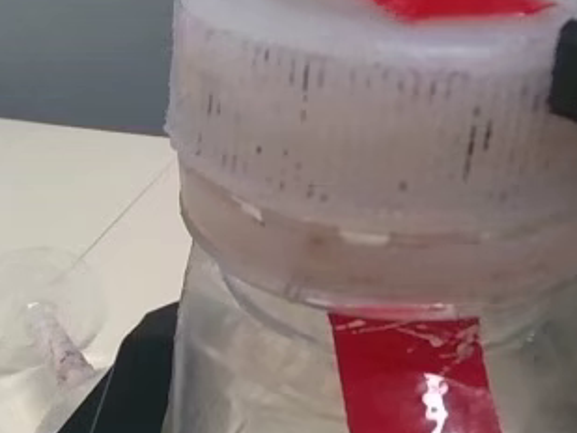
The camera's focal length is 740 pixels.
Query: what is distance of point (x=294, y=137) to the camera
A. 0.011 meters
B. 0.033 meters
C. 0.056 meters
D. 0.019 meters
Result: C
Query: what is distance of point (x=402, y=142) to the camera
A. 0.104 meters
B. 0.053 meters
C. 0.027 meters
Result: B
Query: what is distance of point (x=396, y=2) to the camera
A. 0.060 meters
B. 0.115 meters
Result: A
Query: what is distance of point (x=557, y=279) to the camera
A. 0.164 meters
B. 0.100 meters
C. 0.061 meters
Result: C
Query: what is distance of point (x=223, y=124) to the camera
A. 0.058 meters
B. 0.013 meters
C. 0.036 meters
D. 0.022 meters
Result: A
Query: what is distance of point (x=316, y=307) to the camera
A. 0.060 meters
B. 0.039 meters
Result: A
